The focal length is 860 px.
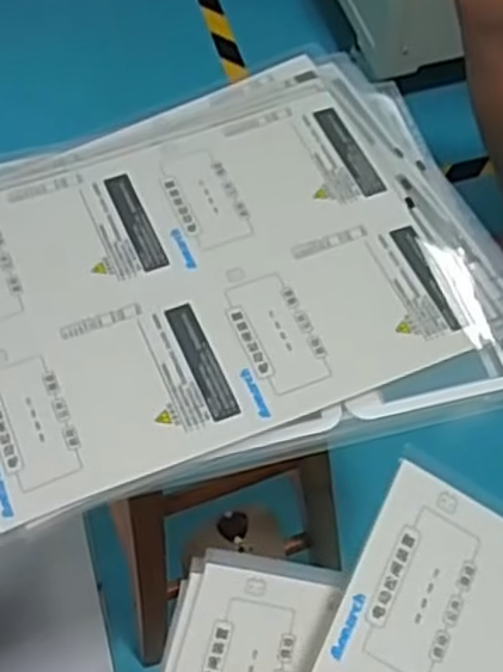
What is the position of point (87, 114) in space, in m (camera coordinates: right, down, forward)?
(-0.476, -0.637, 2.566)

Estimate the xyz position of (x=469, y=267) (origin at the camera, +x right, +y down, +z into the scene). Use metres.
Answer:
(0.166, -0.051, 0.674)

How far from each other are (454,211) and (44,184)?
329mm

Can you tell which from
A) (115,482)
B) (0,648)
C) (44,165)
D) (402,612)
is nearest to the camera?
(402,612)

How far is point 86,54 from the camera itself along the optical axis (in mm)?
2638

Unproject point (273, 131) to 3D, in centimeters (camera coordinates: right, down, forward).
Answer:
(1.8, -16.9, 74.2)

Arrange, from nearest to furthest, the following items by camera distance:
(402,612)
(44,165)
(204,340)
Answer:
(402,612) → (204,340) → (44,165)

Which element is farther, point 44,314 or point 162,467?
point 44,314

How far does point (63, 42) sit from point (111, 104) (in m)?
0.225

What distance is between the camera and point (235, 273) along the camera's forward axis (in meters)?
0.663

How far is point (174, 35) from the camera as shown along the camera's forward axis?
2.770 meters

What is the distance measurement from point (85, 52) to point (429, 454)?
1.795 metres

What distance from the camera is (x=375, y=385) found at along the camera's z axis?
61.3 centimetres

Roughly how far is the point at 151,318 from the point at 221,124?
0.202 m

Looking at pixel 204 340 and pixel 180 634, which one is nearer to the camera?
pixel 180 634

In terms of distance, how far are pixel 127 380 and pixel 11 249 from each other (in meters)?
0.151

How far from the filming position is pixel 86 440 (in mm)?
588

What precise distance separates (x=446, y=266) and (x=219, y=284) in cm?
17.3

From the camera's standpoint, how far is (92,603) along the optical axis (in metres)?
1.151

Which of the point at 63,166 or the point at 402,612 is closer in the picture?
the point at 402,612

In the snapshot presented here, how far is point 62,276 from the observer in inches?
25.98

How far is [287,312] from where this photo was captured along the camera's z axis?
2.110 feet

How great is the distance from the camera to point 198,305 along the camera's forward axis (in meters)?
0.647
